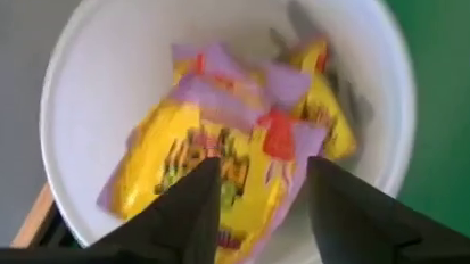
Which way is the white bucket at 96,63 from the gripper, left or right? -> In this image, the white bucket at 96,63 sits on the gripper's left.
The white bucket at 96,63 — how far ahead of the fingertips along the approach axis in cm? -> In the pointing direction, the distance still to close between the jaws and the white bucket at 96,63 is 6.5 centimetres.
